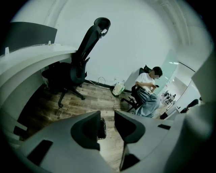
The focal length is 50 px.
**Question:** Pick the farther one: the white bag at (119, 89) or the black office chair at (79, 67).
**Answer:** white bag

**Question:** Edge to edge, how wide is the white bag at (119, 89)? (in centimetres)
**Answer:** 22.7

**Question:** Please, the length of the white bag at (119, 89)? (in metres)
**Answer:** 0.354

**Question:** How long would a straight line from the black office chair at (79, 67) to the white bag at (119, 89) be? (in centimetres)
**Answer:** 95.2

